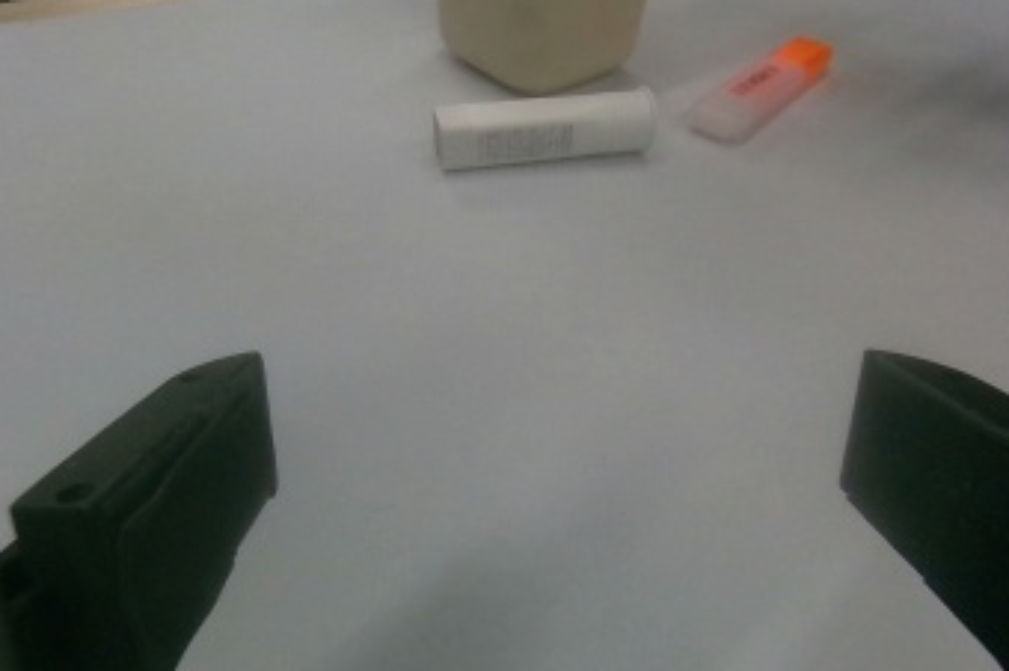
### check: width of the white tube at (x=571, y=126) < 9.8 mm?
No

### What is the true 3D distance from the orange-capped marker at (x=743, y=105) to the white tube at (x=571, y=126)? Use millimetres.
90 mm

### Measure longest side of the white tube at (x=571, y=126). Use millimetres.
Roughly 88 mm at its longest.

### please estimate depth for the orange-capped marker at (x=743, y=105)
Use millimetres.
Depth: 285 mm.

